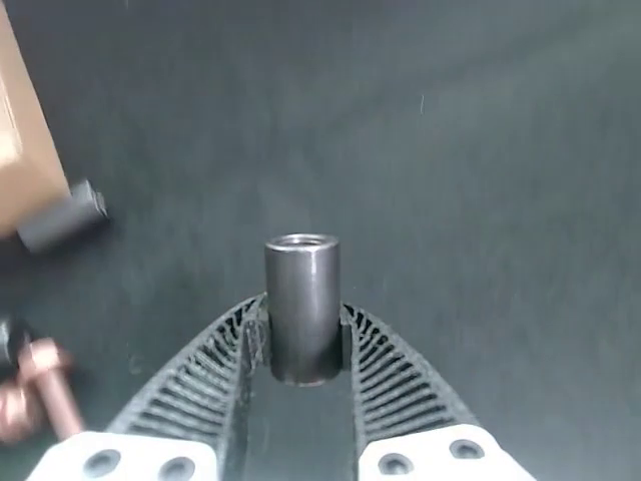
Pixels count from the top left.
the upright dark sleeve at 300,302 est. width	0.02 metres
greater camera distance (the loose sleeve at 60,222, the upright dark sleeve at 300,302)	the loose sleeve
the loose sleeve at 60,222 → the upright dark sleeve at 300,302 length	0.16 metres
